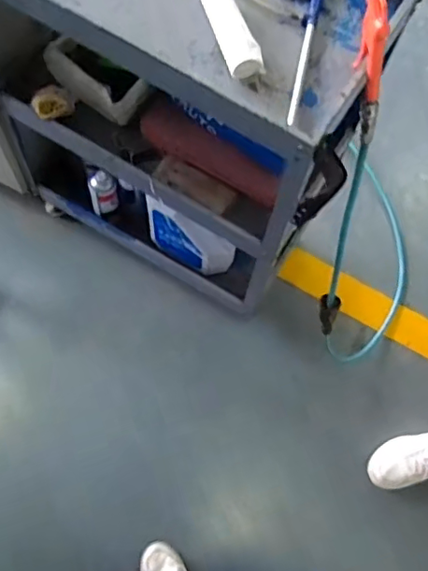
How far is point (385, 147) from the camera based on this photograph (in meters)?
1.780

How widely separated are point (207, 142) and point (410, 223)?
789mm

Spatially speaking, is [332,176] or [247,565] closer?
[332,176]

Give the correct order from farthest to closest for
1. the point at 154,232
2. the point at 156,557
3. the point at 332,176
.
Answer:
the point at 154,232 → the point at 156,557 → the point at 332,176

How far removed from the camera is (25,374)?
144.3 cm

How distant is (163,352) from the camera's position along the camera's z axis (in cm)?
144.0

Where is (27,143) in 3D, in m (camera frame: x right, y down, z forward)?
(-0.460, -0.349, 1.408)

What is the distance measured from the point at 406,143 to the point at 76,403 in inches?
50.24

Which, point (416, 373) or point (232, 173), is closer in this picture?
point (232, 173)

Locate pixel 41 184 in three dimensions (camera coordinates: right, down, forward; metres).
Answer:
(-0.452, -0.263, 1.490)

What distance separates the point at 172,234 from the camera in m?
1.333

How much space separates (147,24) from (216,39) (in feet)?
0.370

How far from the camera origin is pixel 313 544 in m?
1.298

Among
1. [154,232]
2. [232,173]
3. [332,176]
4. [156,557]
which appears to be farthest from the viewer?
[154,232]

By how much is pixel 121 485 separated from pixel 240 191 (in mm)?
746

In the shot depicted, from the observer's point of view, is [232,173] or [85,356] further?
[85,356]

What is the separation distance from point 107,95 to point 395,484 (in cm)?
108.6

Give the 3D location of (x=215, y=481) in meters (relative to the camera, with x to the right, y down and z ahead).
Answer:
(0.003, 0.475, 1.335)

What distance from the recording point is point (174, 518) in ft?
4.247

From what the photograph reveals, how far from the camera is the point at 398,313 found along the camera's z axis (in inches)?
60.27

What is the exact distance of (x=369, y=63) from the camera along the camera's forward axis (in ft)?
2.590

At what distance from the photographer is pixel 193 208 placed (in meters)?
1.095

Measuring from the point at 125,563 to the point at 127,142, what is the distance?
936mm
